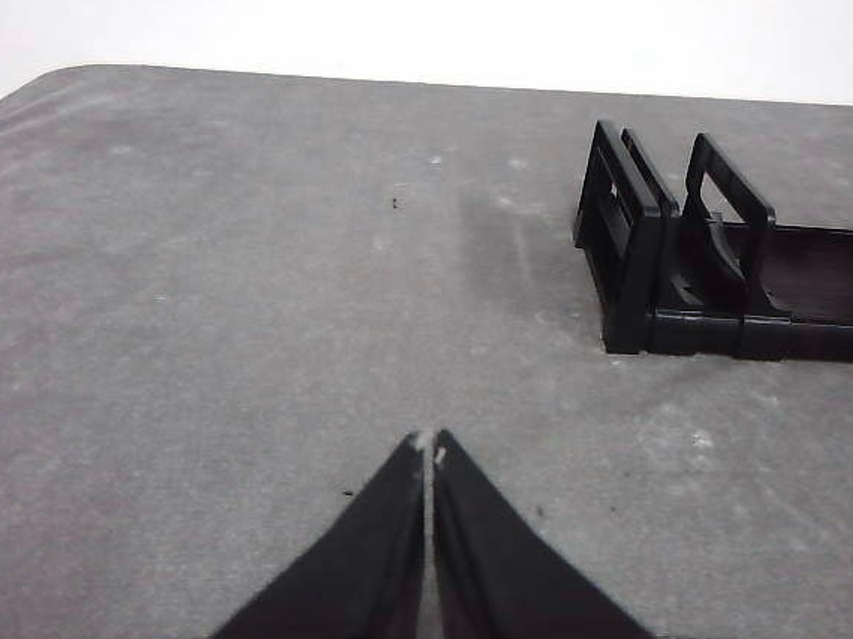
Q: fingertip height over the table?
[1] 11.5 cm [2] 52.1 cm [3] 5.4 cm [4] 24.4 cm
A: [1] 11.5 cm
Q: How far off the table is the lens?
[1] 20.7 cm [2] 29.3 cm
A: [1] 20.7 cm
